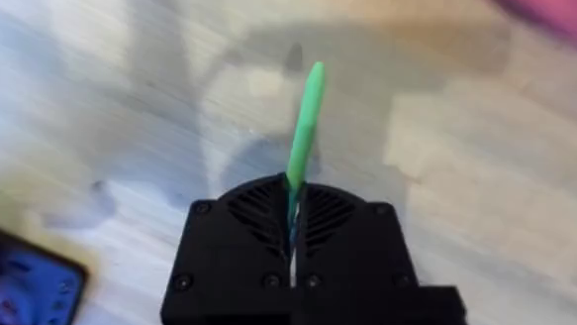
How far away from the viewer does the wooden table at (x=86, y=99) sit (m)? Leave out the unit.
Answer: 0.231
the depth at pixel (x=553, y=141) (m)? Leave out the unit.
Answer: 0.227
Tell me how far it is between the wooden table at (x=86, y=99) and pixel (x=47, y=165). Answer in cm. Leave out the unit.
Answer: 5.9
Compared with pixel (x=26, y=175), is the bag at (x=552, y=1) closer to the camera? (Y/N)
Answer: Y
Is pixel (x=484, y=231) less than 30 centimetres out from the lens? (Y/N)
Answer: Y
